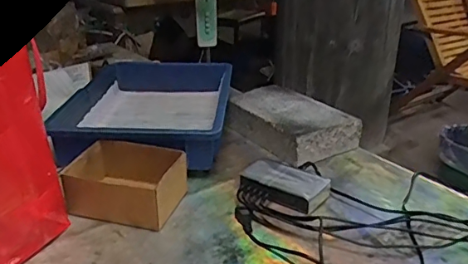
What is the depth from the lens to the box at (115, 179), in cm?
72.2
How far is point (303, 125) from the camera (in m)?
0.90
